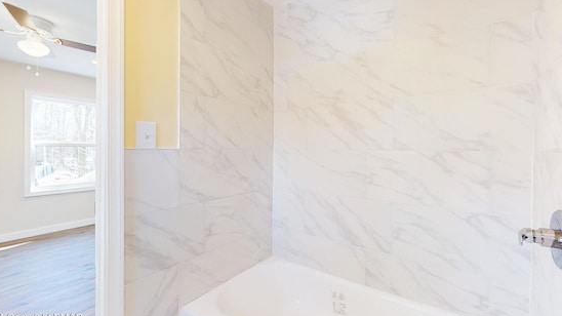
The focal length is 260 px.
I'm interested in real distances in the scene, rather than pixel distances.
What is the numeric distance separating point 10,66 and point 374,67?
509cm

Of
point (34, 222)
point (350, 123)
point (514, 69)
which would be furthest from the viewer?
point (34, 222)

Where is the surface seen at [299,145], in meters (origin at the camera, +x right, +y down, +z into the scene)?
(0.15, -0.10, 1.89)

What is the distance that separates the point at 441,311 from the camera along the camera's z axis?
4.50 feet

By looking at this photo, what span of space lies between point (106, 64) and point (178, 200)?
2.35ft

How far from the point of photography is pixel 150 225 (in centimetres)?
134

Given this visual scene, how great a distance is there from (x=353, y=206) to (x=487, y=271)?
741mm

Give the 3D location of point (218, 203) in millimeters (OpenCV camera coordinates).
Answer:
(-377, 280, 1665)

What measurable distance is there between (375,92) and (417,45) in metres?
0.33

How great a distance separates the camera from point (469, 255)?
1291mm

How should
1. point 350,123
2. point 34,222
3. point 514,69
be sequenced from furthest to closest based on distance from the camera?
point 34,222 → point 350,123 → point 514,69

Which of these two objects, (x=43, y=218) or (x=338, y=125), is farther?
(x=43, y=218)

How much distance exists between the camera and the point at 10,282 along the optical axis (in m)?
2.83

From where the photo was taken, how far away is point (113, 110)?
1.17 m

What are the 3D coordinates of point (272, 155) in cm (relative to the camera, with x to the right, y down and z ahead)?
(-6, -2, 203)

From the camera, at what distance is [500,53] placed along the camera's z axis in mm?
1173

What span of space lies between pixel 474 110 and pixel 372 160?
1.91 feet

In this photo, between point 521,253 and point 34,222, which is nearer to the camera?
point 521,253

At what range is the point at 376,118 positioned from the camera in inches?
60.8

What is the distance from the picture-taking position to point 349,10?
1633 mm

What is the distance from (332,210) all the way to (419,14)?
1281mm

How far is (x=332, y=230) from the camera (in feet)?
5.75

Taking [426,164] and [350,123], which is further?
[350,123]
